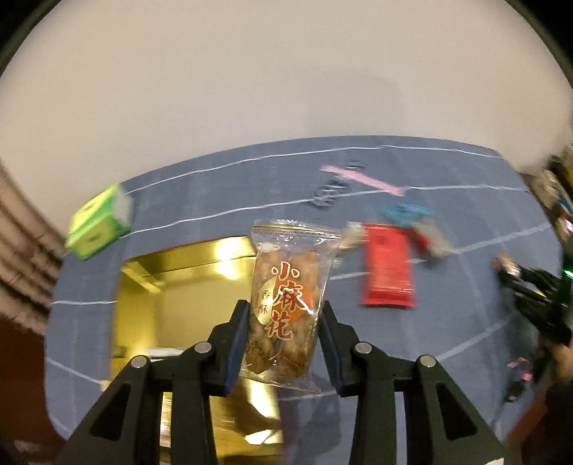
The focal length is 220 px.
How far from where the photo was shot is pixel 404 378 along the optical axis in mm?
60

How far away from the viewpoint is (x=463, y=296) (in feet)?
0.682

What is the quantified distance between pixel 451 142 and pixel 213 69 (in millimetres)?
562

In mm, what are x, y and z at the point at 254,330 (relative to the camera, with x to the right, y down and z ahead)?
(-14, 42, 104)

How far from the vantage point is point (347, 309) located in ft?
0.739

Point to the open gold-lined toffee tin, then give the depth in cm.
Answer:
[150, 286], 25.9 cm

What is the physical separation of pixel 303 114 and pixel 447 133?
1.232 feet

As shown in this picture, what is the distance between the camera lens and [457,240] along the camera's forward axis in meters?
0.252

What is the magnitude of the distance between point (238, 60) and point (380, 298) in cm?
41.4

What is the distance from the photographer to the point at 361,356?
69mm

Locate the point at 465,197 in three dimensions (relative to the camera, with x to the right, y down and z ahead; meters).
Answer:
(0.334, -0.090, 0.293)

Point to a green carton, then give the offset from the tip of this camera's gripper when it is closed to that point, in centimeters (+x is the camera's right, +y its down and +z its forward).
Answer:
(99, 222), offset (-30.7, -7.6, 14.1)

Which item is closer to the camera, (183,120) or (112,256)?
(112,256)

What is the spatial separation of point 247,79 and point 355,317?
1.316ft

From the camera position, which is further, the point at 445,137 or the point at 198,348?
the point at 445,137

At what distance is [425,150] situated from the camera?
0.369 meters

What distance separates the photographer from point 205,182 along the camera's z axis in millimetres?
362

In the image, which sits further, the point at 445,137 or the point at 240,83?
the point at 445,137

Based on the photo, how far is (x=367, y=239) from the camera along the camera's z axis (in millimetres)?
258
